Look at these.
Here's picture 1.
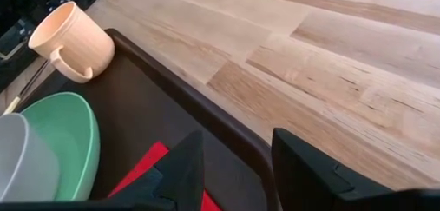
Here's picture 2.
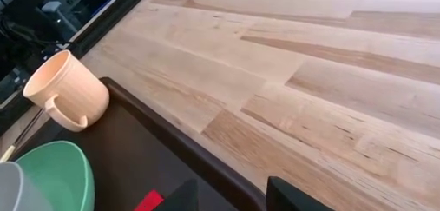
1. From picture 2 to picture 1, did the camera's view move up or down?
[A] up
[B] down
[B]
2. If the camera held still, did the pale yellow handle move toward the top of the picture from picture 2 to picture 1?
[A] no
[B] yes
[B]
